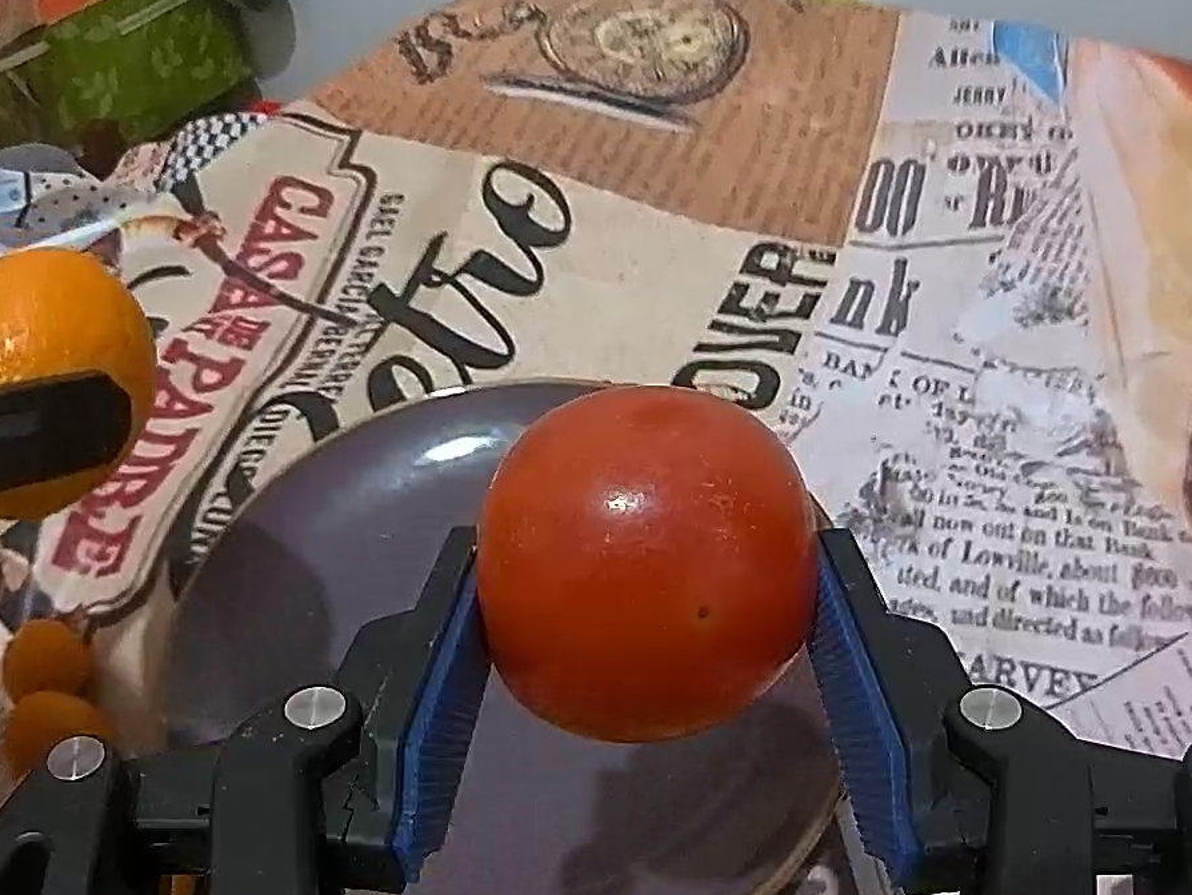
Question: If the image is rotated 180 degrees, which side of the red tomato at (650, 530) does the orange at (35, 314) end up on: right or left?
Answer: Right.

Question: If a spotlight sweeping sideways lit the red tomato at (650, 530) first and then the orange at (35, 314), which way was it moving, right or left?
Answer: Left.

